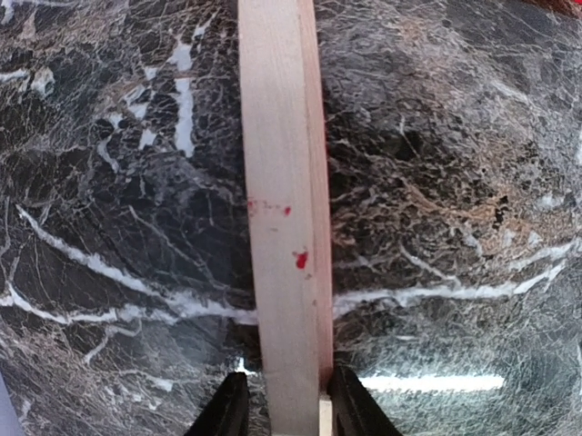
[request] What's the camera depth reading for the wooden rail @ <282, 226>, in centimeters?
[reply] About 7.4 centimetres.
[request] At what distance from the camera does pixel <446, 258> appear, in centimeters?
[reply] About 9.0 centimetres.
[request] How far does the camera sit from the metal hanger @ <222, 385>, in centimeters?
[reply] No metal hanger visible.
